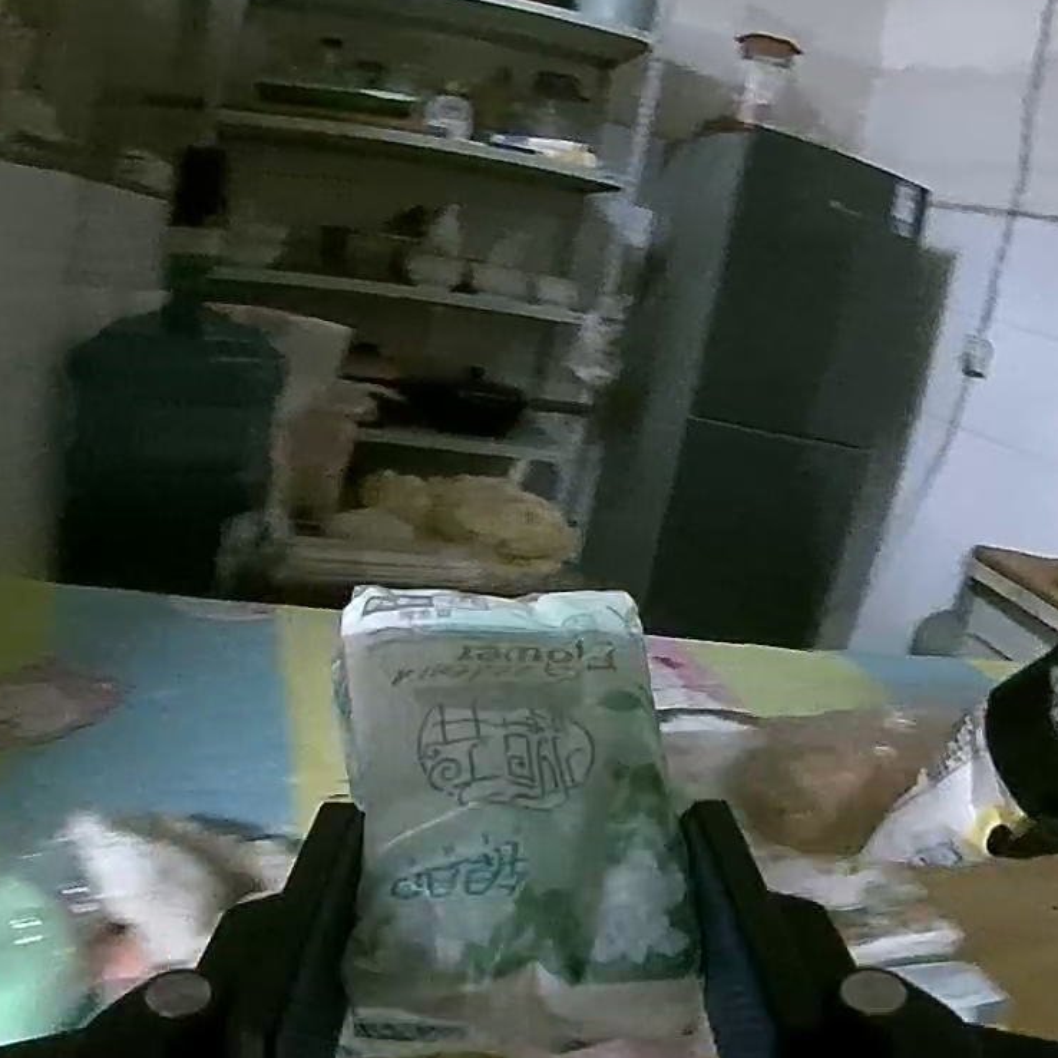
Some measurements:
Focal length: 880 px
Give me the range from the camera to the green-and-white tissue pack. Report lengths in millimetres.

103 millimeters

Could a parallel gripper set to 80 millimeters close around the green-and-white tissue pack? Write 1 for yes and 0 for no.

1

